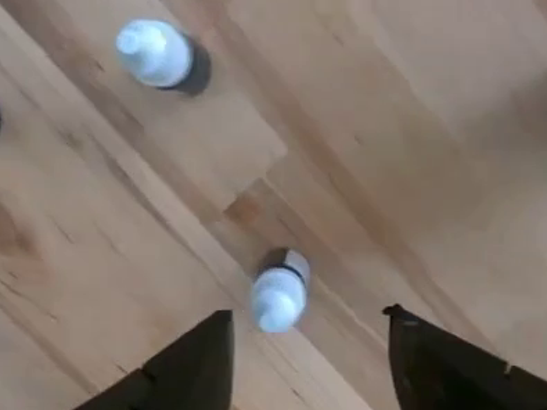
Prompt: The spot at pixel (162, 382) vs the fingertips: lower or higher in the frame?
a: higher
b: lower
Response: b

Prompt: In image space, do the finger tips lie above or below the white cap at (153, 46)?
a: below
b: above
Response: a

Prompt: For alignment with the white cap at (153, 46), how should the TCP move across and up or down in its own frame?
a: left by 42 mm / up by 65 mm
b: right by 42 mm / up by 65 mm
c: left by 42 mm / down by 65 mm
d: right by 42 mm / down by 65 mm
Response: a

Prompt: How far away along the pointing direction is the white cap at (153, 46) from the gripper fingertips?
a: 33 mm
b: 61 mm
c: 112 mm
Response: a

